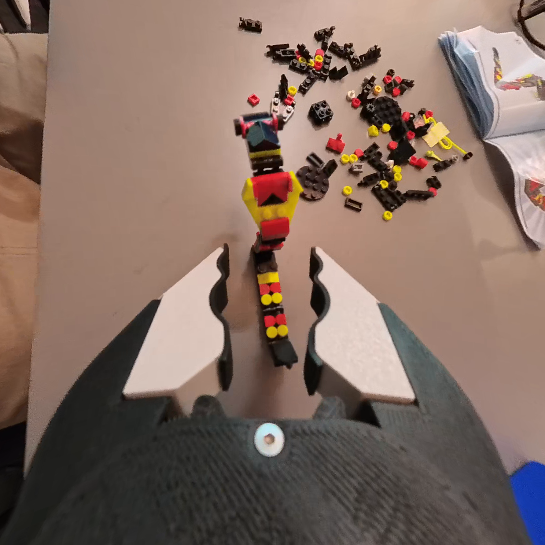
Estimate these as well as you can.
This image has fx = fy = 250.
[request] Which is at less depth: the spot at (317, 365) or the spot at (154, 296)?
[reply] spot at (317, 365)
[request] Estimate the true distance between the spot at (266, 104) and the spot at (400, 134). In centimeters, please.
[reply] 13.5
[request] Is the spot at (400, 134) further away from the camera than the spot at (46, 284)?
[reply] yes
[request] Calculate the distance from the spot at (317, 365) to the spot at (154, 296). In centimeters, please.
[reply] 14.5
[request] How far into the scene is the spot at (328, 271), counting from the camera? In centimeters, please.
[reply] 10.9
